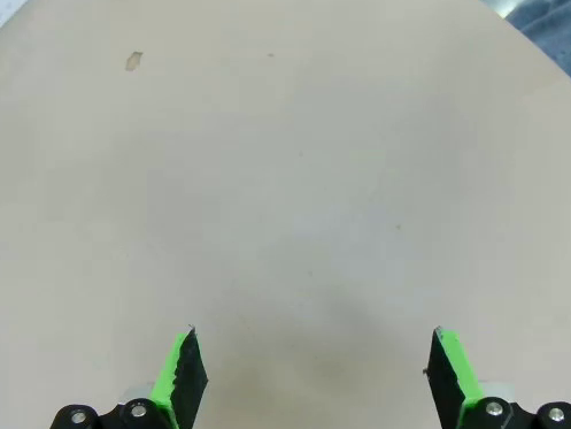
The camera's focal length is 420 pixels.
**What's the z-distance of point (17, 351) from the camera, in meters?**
0.230

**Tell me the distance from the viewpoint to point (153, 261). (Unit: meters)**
0.249

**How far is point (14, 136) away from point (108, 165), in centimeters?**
8.4

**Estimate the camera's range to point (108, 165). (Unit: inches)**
10.1

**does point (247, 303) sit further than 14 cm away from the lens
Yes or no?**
Yes

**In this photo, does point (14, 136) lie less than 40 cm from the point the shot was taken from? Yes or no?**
Yes

